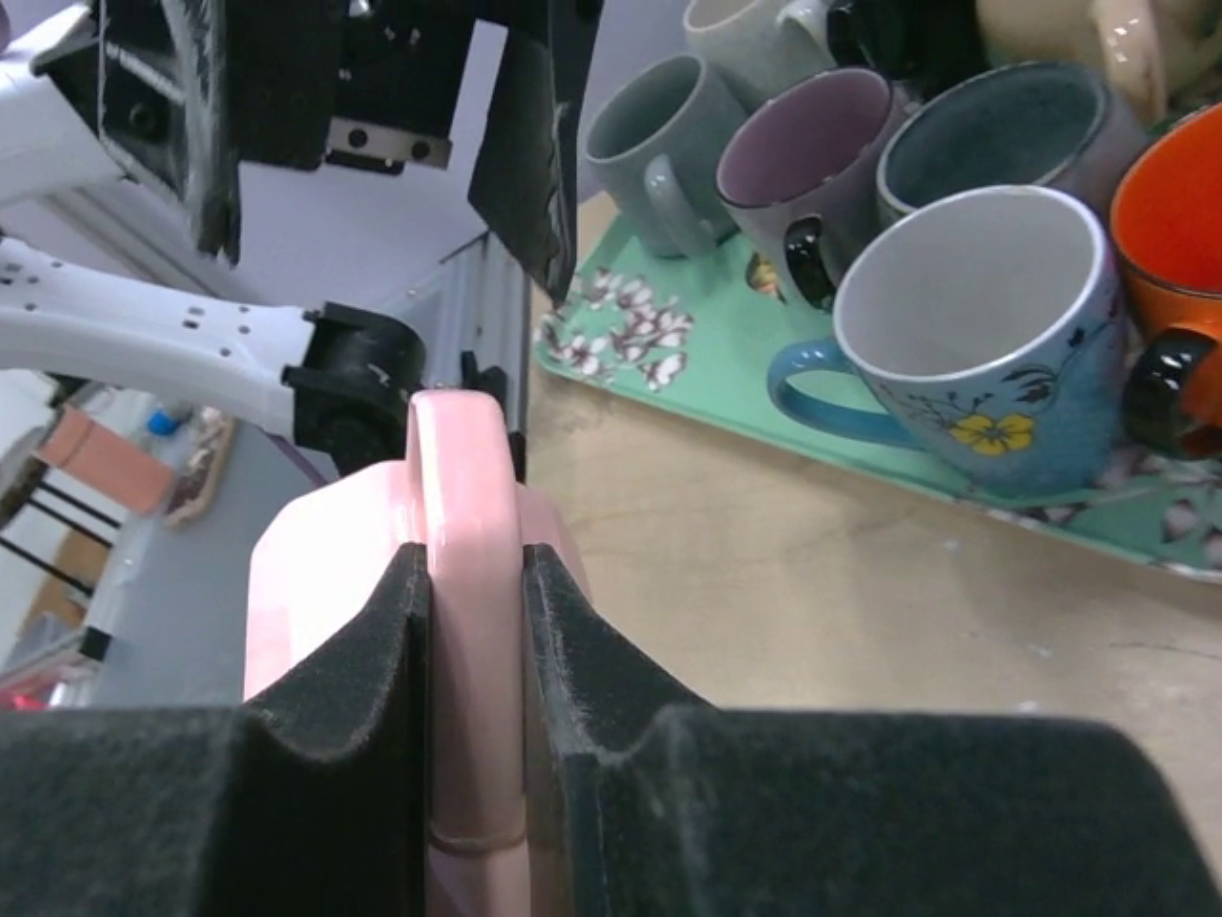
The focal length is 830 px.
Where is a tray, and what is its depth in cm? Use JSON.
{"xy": [667, 333], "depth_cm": 52.0}
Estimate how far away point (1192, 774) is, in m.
0.252
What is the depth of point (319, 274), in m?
0.802
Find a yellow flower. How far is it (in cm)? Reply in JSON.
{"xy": [993, 438], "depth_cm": 27.4}
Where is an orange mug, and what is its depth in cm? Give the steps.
Pixel: (1196, 211)
Edge pixels: (1197, 113), (1197, 457)
Span in the image = 457 − 113 = 344 px
Real span ≈ 11.1 cm
Distance = focal length × real span / span in the image = 830 × 11.1 / 344 = 26.8 cm
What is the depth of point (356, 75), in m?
0.246
